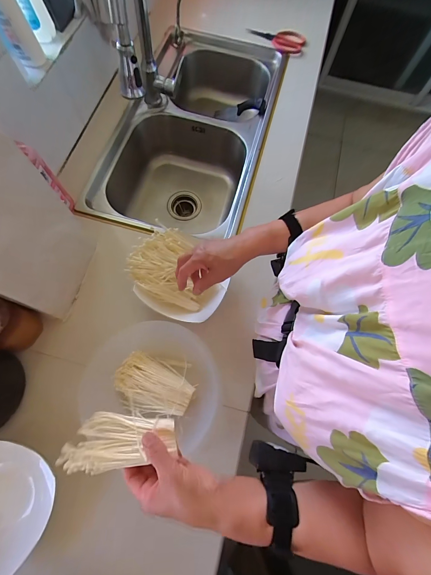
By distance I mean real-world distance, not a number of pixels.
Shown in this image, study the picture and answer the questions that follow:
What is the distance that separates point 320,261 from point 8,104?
2.480ft

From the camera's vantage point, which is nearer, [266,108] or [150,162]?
[266,108]

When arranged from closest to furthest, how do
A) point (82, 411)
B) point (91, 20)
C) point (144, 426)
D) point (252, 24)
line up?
point (144, 426), point (82, 411), point (91, 20), point (252, 24)

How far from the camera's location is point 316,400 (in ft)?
0.902

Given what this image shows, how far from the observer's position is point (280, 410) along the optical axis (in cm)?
32.8

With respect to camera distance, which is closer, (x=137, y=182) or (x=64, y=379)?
(x=64, y=379)

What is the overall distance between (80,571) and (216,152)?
103.5cm

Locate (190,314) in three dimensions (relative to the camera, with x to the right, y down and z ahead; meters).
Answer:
(-0.051, 0.055, 0.573)

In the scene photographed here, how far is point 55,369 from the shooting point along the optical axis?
0.553 m

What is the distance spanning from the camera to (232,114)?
3.077 feet

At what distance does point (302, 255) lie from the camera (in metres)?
0.371

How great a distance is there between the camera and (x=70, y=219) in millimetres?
530

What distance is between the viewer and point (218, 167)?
930 millimetres

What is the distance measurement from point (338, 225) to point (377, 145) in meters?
1.816

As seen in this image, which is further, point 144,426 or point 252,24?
point 252,24

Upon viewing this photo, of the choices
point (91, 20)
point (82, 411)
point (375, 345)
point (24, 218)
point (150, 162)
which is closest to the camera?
point (375, 345)

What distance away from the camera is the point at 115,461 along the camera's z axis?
0.349m

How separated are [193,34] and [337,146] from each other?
1.147 metres

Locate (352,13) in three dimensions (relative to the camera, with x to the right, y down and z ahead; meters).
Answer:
(0.731, -1.462, 1.476)

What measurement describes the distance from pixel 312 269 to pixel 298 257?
4.7 centimetres

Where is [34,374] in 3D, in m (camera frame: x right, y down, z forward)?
(-0.358, 0.172, 0.546)

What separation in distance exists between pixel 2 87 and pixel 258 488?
0.870 metres

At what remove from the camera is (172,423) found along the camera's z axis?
36.8cm
